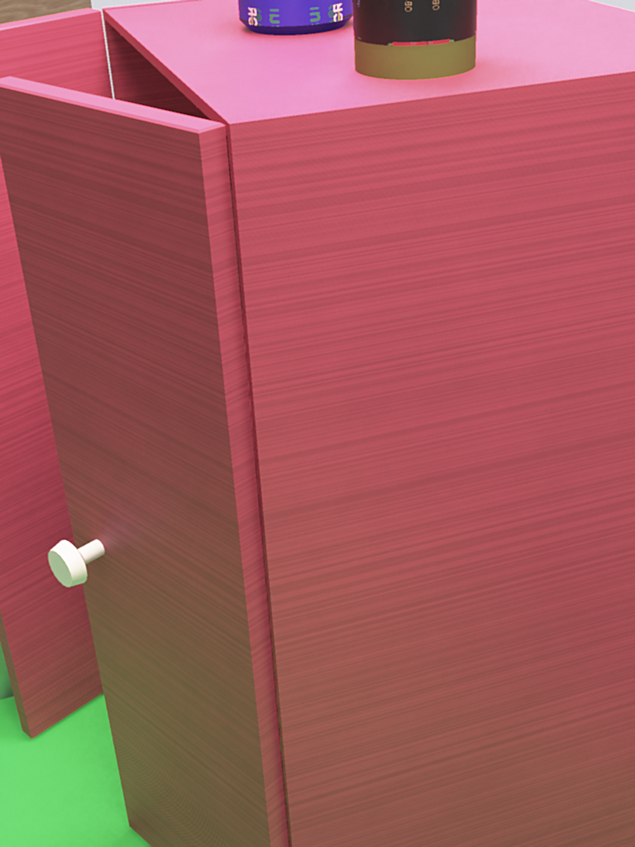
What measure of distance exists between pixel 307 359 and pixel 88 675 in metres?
0.504

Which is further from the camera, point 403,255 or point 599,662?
point 599,662

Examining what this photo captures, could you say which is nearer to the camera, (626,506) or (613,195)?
(613,195)

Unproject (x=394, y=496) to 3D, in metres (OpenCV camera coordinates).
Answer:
(0.039, 0.037, 0.557)

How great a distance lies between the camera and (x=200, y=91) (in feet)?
1.632

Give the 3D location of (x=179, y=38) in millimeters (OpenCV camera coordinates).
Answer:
(-78, -217, 615)

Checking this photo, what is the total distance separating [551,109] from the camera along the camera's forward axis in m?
0.485

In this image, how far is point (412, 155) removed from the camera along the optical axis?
18.66 inches

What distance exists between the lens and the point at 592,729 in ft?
2.278

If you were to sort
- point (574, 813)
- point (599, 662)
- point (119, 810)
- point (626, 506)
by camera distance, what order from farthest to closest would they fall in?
point (119, 810) → point (574, 813) → point (599, 662) → point (626, 506)

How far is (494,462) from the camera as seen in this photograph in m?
0.568

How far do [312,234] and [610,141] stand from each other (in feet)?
0.483

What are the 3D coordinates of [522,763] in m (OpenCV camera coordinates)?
(0.129, 0.213, 0.687)

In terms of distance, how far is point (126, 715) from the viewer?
72.6 cm

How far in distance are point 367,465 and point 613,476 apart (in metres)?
0.149

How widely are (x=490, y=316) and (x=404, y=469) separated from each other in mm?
88

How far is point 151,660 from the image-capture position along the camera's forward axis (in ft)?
2.176

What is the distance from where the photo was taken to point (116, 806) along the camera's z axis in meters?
0.823

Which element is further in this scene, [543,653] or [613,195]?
[543,653]

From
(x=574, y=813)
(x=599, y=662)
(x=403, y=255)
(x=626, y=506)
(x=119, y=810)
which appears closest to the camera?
(x=403, y=255)

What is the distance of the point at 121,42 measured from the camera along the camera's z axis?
73.0 centimetres

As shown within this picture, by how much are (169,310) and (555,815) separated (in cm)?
44.3

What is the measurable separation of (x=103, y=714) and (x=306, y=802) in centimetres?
31.8
